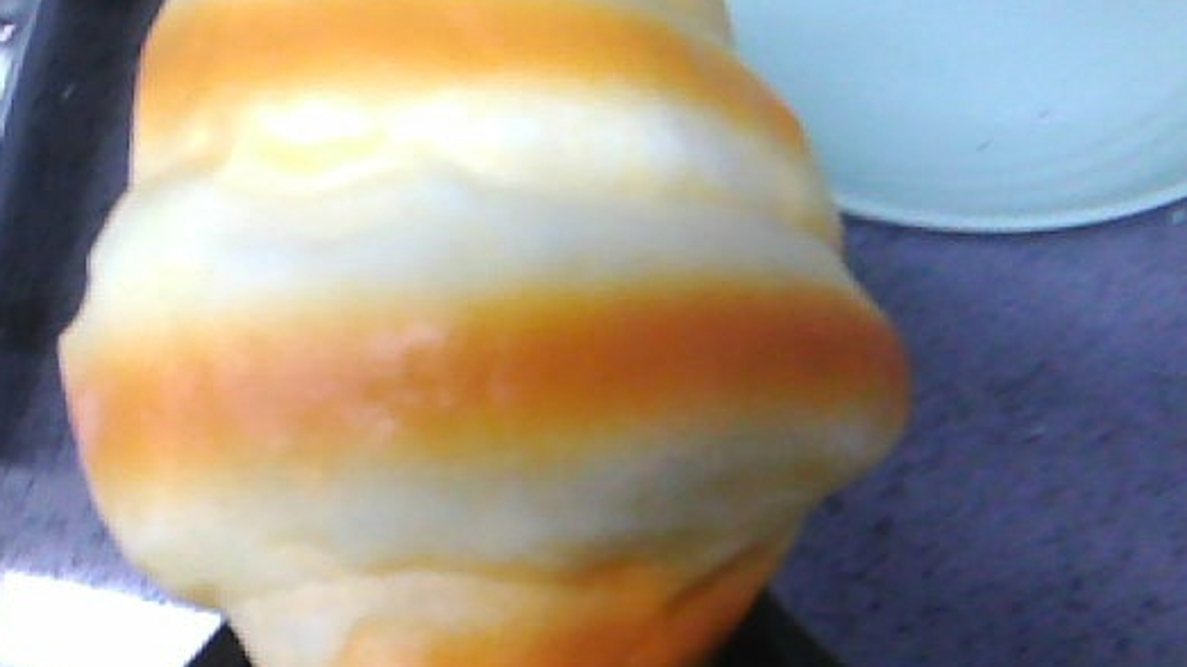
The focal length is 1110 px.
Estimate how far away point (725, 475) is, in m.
0.09
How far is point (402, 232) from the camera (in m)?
0.09
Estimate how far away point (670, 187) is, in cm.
9.1
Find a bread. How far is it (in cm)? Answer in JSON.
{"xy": [489, 345], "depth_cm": 8.1}
